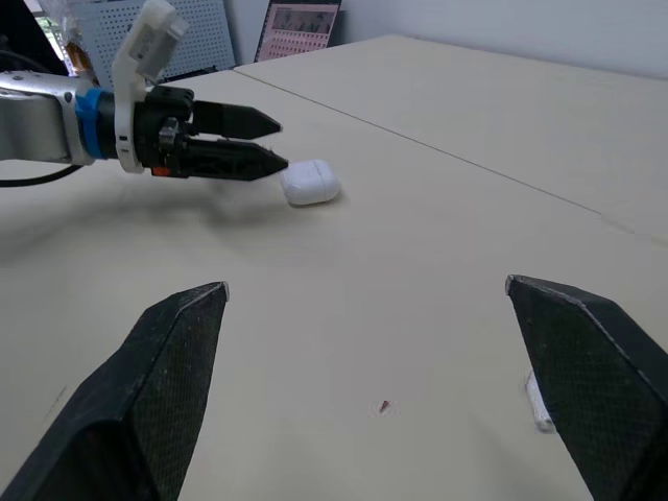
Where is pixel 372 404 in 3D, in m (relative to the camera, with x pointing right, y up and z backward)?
(0.017, -0.069, -0.181)

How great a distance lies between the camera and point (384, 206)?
0.32 m

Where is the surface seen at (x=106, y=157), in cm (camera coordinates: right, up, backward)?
(-16.8, 7.0, -29.5)

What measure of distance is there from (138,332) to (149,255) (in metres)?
0.23

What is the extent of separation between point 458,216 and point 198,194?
0.22 m

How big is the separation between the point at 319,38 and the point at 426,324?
104.6 cm

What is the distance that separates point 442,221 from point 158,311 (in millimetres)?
250

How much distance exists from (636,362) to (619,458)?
1.7cm

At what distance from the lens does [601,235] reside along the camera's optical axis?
27.3 centimetres

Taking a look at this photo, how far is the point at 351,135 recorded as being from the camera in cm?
44.4

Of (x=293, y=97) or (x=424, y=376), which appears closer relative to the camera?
(x=424, y=376)

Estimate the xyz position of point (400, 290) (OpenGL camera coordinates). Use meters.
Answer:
(0.039, -0.023, -0.240)

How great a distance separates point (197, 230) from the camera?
0.31 metres

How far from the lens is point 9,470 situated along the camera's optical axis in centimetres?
16.6

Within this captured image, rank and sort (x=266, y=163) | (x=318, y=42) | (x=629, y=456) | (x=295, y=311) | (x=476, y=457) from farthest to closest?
1. (x=318, y=42)
2. (x=266, y=163)
3. (x=295, y=311)
4. (x=476, y=457)
5. (x=629, y=456)

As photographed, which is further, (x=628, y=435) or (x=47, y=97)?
(x=47, y=97)

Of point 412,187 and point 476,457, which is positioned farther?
point 412,187

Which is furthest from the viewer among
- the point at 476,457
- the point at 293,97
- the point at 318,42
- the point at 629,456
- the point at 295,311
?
the point at 318,42

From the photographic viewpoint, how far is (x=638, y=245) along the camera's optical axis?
26.2 centimetres

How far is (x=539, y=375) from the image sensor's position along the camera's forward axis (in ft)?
0.29

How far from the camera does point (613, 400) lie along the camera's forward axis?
65 millimetres

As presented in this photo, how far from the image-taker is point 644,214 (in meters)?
0.29
